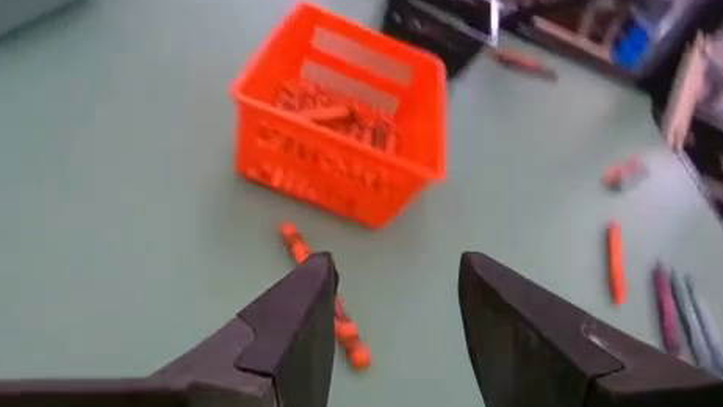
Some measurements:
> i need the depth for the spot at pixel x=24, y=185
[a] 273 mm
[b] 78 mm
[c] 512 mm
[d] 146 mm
a
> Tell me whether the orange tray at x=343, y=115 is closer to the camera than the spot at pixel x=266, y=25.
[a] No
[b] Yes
b
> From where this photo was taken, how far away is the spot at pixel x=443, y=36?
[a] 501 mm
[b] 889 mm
a
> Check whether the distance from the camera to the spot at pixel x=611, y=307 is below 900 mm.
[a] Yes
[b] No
a
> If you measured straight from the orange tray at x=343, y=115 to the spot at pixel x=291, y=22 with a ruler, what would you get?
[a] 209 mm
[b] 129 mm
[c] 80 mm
c
